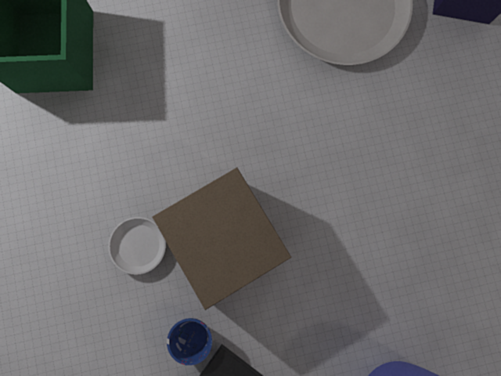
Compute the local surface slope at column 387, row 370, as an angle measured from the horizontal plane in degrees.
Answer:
86°.
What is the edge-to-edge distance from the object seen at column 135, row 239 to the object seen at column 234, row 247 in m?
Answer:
0.005m.
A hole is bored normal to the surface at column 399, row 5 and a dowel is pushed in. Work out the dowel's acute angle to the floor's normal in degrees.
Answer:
26°.
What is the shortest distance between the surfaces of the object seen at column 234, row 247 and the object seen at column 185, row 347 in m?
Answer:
0.017m.
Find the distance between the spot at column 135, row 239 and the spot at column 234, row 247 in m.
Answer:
0.132m.
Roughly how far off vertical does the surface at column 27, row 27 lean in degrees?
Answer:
90°.
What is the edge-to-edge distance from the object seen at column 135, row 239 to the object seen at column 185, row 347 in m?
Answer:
0.063m.
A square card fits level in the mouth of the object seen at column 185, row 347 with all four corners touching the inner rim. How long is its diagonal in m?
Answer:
0.041m.
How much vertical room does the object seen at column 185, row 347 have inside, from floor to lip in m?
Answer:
0.030m.
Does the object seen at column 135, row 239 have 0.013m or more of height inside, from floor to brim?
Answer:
No.
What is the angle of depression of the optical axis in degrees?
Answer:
81°.
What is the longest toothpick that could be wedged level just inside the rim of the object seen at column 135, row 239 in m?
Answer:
0.059m.
